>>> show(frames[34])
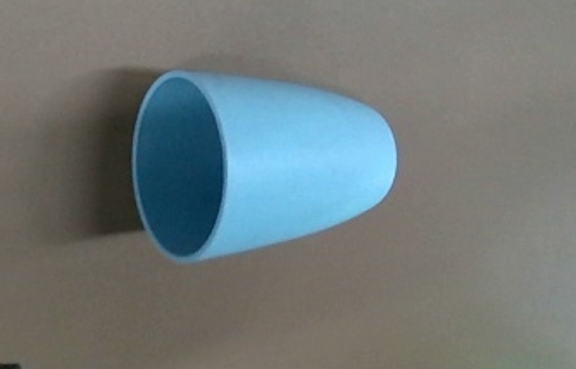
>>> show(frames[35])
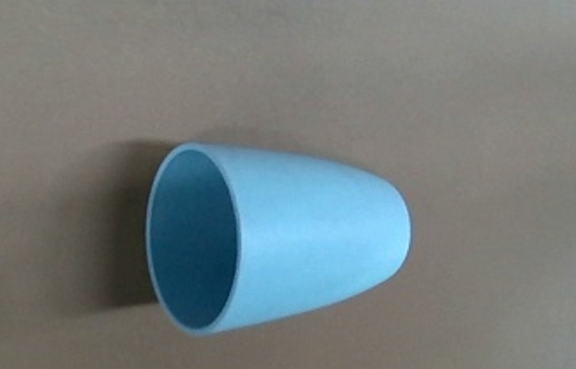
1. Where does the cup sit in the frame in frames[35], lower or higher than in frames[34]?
lower
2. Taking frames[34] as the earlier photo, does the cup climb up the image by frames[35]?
no
